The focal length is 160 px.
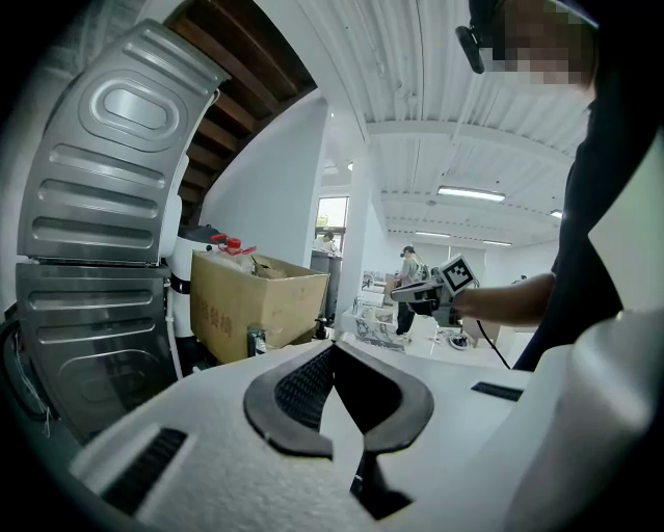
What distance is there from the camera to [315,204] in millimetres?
1115

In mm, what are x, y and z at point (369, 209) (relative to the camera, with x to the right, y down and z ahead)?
(462, -700, 1839)

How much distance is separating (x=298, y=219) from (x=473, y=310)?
3.568 feet

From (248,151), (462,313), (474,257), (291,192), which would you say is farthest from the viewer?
(474,257)

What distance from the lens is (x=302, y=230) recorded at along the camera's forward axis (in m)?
1.085

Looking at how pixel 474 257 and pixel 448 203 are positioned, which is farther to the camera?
pixel 474 257

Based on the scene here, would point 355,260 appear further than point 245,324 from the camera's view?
Yes

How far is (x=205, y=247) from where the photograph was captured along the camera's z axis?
99.2cm

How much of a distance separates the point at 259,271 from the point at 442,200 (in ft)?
11.788

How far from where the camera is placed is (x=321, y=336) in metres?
0.635

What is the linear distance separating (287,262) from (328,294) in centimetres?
93.8

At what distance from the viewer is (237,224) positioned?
1376 millimetres

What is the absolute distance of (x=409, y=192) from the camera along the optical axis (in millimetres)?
3009

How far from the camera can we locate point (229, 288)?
1.726ft

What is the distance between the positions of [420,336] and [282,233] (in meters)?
3.050

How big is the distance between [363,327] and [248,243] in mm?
1229

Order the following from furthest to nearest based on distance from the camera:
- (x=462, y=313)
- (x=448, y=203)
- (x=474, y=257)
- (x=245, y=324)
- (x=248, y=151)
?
(x=474, y=257)
(x=448, y=203)
(x=248, y=151)
(x=245, y=324)
(x=462, y=313)

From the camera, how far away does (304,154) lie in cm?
109.9

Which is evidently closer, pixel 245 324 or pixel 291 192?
pixel 245 324

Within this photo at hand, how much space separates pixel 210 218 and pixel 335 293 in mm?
1870

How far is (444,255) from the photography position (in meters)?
4.746

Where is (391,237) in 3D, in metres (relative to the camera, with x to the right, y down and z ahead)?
(1.970, -0.949, 4.978)

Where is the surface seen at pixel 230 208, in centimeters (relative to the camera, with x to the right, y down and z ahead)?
(-109.2, -61.7, 144.6)
